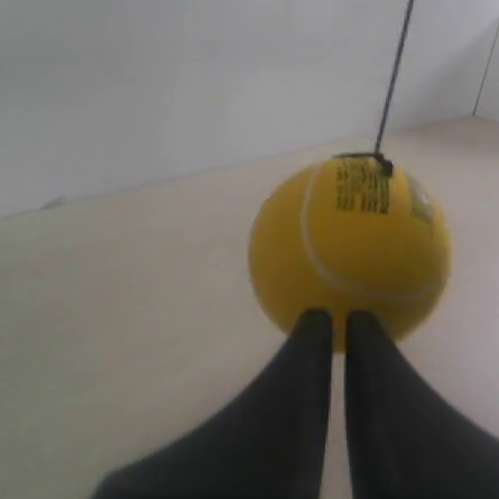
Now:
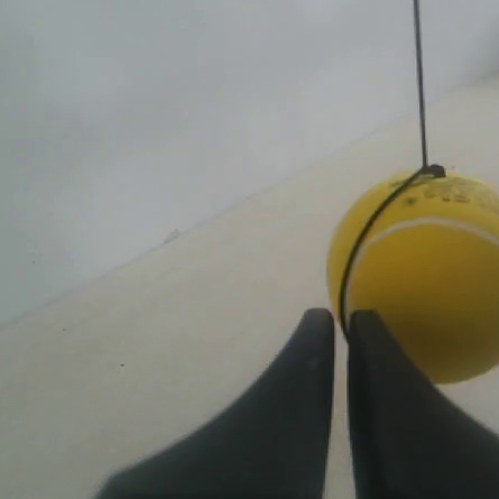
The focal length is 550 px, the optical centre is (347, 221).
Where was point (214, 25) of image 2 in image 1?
[160, 3]
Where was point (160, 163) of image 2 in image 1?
[64, 123]
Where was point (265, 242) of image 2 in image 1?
[158, 232]
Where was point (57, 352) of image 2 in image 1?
out of view
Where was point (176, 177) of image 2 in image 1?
[77, 143]
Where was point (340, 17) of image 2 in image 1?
[283, 35]
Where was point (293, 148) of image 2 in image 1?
[206, 146]
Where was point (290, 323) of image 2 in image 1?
[172, 316]
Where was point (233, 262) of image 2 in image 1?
[120, 244]
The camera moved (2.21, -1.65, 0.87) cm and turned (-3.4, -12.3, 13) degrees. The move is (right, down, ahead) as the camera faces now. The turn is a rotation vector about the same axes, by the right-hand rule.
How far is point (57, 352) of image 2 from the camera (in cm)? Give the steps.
In image 1: out of view, so can't triangulate
Estimated depth ≈ 48.1 cm
